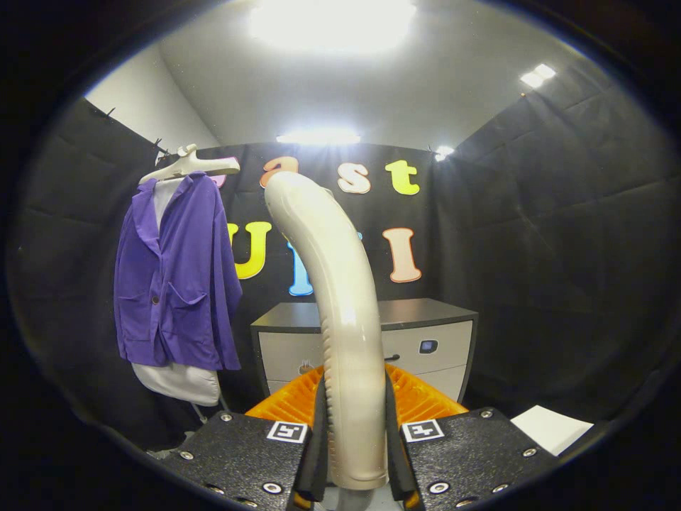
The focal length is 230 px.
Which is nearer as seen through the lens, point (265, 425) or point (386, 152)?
point (265, 425)

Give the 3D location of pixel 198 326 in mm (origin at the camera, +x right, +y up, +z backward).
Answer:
(-332, -184, -444)

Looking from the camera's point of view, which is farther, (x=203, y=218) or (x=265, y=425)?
(x=203, y=218)

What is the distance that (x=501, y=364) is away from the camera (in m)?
0.67

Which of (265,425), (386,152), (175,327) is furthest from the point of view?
(386,152)

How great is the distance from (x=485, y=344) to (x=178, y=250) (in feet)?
3.80

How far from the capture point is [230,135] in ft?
8.69

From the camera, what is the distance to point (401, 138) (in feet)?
9.22

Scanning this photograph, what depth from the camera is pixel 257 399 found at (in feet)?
2.82

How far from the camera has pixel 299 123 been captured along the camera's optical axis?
2549 mm

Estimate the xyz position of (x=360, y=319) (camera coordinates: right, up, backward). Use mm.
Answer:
(10, -38, -115)

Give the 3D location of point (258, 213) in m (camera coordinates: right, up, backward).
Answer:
(-0.409, 0.243, -1.095)

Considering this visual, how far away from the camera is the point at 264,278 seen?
101.8 cm

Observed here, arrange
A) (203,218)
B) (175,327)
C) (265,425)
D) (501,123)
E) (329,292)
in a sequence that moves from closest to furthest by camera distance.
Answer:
(265,425) → (329,292) → (175,327) → (203,218) → (501,123)

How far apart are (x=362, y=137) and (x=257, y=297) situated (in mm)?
2898

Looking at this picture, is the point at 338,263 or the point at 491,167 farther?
the point at 491,167

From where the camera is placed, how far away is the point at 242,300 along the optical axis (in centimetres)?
98.4

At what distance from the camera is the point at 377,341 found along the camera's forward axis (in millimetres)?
115

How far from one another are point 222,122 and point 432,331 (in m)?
3.41

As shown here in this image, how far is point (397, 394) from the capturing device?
0.09m

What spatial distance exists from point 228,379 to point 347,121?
10.403ft

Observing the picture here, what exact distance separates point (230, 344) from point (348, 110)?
9.528ft

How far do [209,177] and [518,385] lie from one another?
4.411 feet
